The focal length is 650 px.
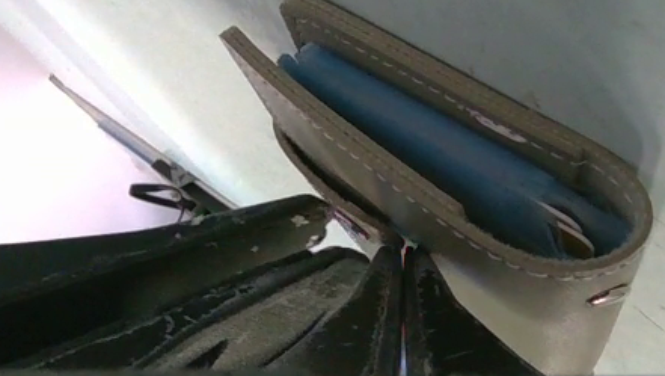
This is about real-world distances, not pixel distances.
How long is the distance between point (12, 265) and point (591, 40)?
0.375 ft

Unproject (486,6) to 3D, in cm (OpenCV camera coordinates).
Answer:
(1.9, -2.2, 7.7)

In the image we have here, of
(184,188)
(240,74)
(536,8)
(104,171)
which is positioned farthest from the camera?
(104,171)

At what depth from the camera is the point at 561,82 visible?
7.8 centimetres

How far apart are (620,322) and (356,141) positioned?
73 mm

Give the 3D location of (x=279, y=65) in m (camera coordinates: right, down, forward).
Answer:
(-0.009, -0.022, 0.119)

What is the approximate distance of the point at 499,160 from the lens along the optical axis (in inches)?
3.72

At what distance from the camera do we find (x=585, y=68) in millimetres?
73

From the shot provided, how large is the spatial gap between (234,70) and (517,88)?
11.1cm

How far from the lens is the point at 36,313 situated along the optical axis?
131 mm

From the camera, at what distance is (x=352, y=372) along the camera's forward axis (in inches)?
3.08

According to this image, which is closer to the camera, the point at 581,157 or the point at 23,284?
the point at 581,157

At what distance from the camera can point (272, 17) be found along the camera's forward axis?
13.0cm

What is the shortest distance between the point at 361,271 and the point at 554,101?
6.2cm

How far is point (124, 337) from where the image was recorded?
12.3 cm

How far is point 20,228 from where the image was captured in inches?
30.26

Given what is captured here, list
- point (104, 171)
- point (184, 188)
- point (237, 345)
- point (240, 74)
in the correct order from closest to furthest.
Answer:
point (237, 345) < point (240, 74) < point (184, 188) < point (104, 171)

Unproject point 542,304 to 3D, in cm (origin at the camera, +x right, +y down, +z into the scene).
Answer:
(3.1, 1.7, 9.3)

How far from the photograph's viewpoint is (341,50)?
109mm

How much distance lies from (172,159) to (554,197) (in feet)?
1.583

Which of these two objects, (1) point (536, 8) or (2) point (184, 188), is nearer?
(1) point (536, 8)

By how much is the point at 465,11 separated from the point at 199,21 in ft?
0.337

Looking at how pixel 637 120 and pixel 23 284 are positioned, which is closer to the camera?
pixel 637 120
